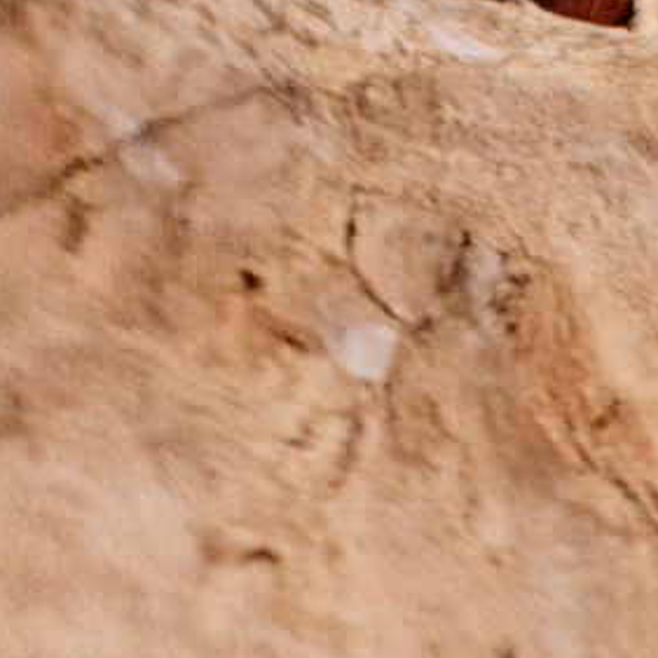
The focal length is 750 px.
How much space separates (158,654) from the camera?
238cm

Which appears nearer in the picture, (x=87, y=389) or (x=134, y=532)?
(x=134, y=532)

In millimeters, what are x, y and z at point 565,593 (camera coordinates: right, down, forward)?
(1417, 1549, 4384)

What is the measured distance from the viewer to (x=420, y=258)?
609 centimetres

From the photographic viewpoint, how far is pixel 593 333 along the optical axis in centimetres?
640

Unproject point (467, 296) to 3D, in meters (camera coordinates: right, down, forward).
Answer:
(1.17, -0.29, 6.10)

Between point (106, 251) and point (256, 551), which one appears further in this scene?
point (106, 251)

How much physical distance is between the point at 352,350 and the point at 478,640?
6.81 ft

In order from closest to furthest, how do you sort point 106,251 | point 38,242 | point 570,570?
point 38,242 → point 106,251 → point 570,570

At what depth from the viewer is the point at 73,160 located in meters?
4.29

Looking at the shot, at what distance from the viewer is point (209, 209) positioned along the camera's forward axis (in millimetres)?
4948

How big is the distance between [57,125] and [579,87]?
7336 mm

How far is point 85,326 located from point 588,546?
3.28m

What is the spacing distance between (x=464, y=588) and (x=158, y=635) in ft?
6.07

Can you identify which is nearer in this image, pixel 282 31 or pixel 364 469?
pixel 364 469

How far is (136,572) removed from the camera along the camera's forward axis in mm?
2590

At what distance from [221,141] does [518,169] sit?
3592 millimetres

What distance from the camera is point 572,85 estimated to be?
31.0 ft

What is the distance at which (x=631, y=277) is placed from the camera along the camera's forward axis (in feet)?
23.4

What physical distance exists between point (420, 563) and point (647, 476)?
2515mm

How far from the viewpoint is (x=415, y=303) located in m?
5.76

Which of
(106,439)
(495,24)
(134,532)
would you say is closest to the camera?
(134,532)

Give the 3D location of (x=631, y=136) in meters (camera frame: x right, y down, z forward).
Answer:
(3.83, -2.44, 8.98)
